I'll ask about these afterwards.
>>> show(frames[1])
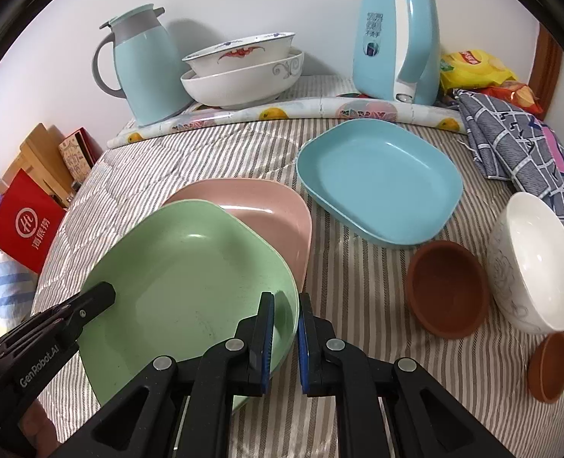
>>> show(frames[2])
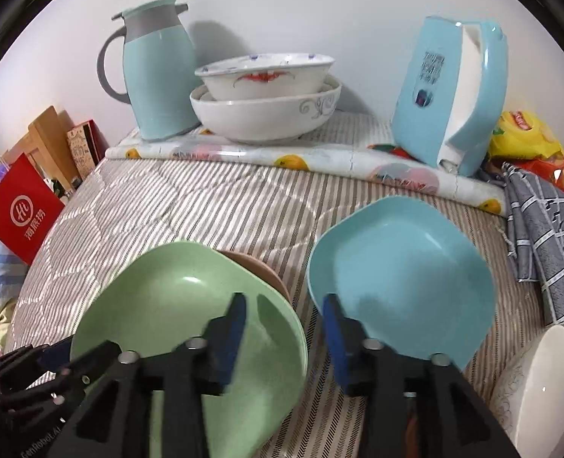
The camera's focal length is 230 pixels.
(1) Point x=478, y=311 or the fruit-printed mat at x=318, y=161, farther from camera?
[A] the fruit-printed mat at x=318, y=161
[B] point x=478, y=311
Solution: [A] the fruit-printed mat at x=318, y=161
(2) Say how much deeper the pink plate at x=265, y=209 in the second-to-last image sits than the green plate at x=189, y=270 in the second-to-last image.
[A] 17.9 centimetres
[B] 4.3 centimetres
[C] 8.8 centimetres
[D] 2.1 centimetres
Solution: [B] 4.3 centimetres
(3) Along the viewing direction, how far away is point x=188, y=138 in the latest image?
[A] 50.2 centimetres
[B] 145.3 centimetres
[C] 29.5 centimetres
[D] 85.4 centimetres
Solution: [C] 29.5 centimetres
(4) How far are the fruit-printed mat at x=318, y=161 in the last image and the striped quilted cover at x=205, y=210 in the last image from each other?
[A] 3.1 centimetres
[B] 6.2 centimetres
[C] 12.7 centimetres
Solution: [C] 12.7 centimetres
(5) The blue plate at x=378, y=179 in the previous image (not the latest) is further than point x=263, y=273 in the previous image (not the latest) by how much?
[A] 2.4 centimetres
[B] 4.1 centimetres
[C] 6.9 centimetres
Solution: [C] 6.9 centimetres
